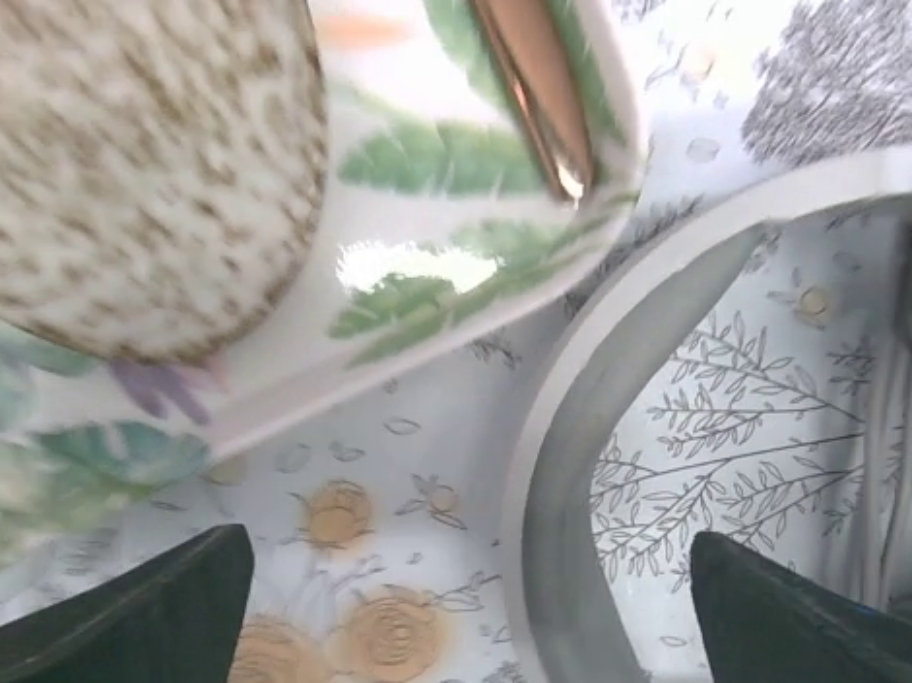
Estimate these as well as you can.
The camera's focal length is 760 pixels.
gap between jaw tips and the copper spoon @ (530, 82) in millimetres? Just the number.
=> 121
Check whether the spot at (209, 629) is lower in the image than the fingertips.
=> yes
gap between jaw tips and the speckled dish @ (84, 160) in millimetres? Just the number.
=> 133
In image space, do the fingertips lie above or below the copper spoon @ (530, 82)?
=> below
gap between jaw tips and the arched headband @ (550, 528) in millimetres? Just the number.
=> 37
